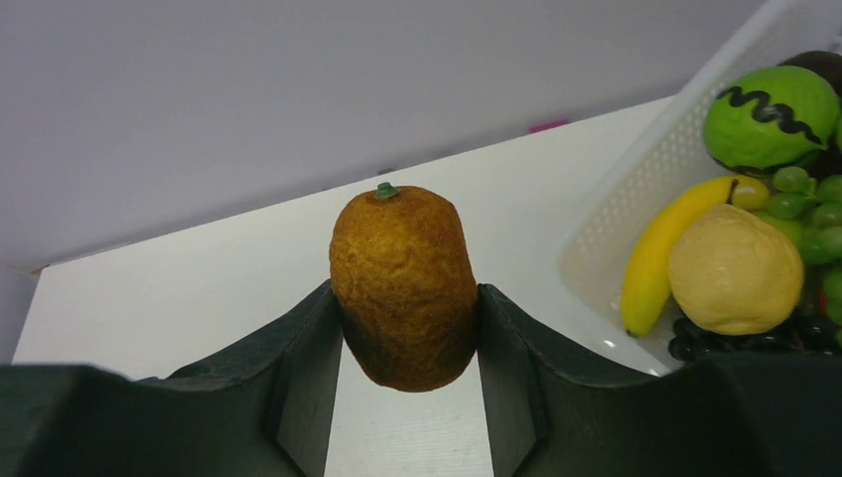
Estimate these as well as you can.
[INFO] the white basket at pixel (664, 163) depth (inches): 14.0
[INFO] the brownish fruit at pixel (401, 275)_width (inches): 1.6
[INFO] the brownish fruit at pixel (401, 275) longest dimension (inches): 2.5
